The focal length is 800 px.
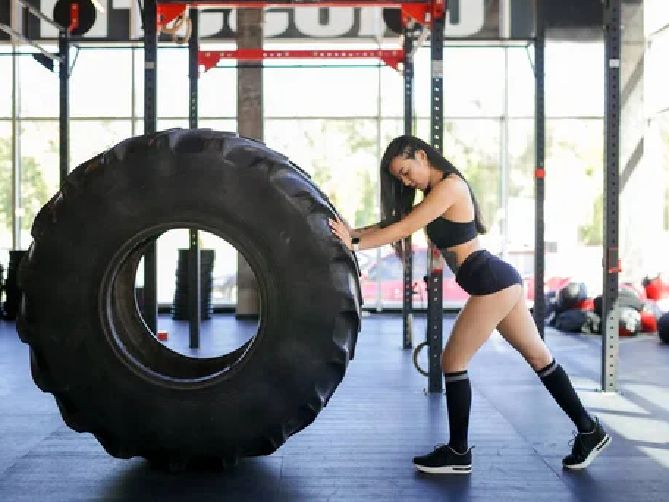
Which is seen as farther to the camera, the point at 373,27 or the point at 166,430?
the point at 373,27

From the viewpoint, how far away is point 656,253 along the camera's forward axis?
10.1 m

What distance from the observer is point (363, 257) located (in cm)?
1120

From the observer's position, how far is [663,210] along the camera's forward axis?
10.0 m

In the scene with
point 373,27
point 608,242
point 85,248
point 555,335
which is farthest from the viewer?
point 373,27

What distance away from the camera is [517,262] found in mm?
10968

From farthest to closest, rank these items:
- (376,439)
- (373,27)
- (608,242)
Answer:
(373,27)
(608,242)
(376,439)

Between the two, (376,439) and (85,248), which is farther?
(376,439)

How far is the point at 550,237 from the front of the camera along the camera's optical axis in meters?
10.8

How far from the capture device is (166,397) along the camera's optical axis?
311 centimetres

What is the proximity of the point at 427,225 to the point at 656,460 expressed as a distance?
1.58 meters

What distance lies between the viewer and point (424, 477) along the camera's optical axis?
11.4 ft

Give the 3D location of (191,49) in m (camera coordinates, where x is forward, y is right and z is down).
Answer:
(6.87, -1.24, -1.75)

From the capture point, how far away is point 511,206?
10.8 m

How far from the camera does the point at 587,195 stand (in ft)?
35.4

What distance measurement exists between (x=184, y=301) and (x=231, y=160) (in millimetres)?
6549

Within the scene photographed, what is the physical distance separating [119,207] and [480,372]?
3.83 m

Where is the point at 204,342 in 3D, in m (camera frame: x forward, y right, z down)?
(7.80, -1.27, 0.90)

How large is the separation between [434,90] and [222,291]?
6.28 m

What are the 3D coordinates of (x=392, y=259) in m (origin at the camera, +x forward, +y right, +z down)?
(10.77, 0.77, 0.11)

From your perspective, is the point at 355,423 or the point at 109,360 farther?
the point at 355,423

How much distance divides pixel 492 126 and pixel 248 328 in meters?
4.26

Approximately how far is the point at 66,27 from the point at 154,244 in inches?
110
